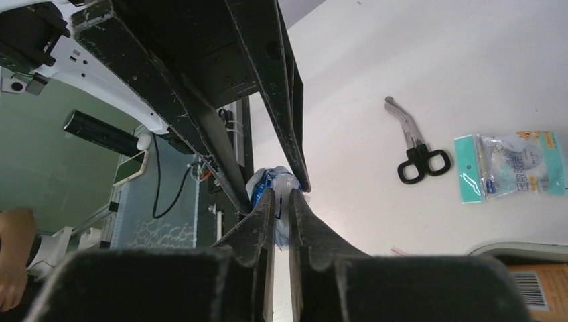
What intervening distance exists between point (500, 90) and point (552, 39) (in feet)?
0.250

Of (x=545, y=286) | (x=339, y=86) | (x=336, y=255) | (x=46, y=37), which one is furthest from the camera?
(x=339, y=86)

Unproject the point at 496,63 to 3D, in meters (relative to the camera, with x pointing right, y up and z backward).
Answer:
(0.263, 0.122, -0.356)

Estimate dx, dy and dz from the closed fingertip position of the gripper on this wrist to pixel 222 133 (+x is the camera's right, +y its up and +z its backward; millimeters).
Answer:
(-38, 35, -31)

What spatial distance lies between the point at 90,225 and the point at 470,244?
1.016 metres

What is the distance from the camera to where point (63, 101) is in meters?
1.300

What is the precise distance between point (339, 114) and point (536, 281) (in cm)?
32.7

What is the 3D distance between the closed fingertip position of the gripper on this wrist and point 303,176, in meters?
0.019

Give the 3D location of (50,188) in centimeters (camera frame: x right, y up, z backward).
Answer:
(-116.2, -13.5, -140.2)

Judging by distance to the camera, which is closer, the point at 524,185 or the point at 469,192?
the point at 524,185

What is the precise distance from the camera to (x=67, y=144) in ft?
4.540

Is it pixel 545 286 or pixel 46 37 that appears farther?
pixel 46 37

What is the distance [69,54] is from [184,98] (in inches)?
14.46

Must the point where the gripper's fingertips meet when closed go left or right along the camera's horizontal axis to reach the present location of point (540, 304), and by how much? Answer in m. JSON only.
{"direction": "right", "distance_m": 0.197}

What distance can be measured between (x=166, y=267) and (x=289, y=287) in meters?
0.416

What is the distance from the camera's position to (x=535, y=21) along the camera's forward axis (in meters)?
0.348

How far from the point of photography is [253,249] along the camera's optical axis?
0.075m

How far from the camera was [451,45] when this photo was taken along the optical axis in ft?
1.326

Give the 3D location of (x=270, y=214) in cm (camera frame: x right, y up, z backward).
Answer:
(-0.6, -2.0, -10.6)

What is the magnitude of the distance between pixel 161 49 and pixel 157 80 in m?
0.018

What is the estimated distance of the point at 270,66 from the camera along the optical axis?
13.6 cm

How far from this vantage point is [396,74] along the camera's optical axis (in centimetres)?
44.3

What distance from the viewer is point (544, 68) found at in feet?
1.057

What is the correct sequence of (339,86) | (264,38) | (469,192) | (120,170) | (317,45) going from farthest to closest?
(120,170) > (317,45) > (339,86) > (469,192) > (264,38)

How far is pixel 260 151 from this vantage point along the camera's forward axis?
0.569 metres

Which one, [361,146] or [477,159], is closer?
[477,159]

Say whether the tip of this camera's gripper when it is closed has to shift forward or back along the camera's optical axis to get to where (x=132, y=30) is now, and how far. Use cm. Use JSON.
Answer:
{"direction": "back", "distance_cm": 3.2}
